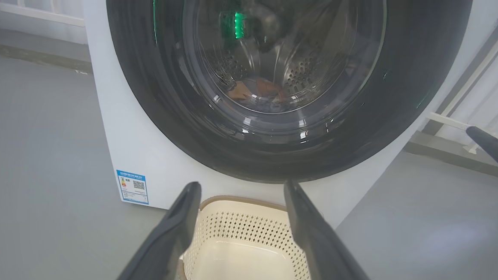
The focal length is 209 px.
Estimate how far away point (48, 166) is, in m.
0.572
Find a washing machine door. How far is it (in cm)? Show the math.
Location: (145, 108)
Edges: (132, 91), (435, 91)
Apparent size = 435 − 132 = 303 px
Physical size ≈ 45.0 cm
Depth = focal length × physical size ÷ apparent size = 209 × 45.0 ÷ 303 = 31.0 cm
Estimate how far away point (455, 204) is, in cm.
91.2
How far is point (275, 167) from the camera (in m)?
0.387
